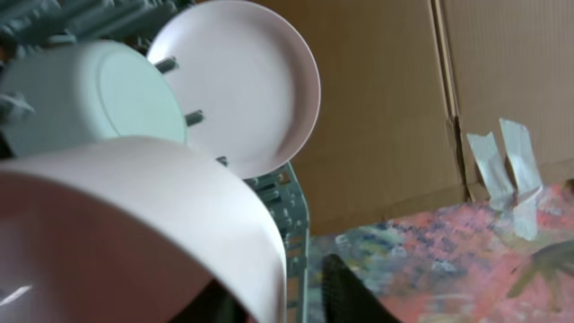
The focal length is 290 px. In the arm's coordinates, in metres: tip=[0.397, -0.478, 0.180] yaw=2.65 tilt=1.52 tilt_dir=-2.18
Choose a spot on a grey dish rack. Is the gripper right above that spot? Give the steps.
Grey dish rack: at (42, 23)
Where the gripper would land: (272, 269)
Gap right in the picture ≈ -0.112 m
Gap up in the picture ≈ 0.152 m
Picture right, in the arm's axes = (cos(yaw), sin(yaw)) = (cos(2.65), sin(2.65)) = (-0.882, 0.472)
Picture up, in the arm's axes = (-sin(yaw), cos(yaw)) = (-0.472, -0.882)
Move = gap right · picture right + gap up · picture up = -0.112 · (-0.882, 0.472) + 0.152 · (-0.472, -0.882) = (0.027, -0.187) m
Goal = tip + move = (0.397, -0.478) + (0.027, -0.187) = (0.424, -0.665) m
Distance to move = √(0.027² + (-0.187)²) = 0.189 m
Lined up (within 0.02 m)? 0.189 ≥ 0.02, so no
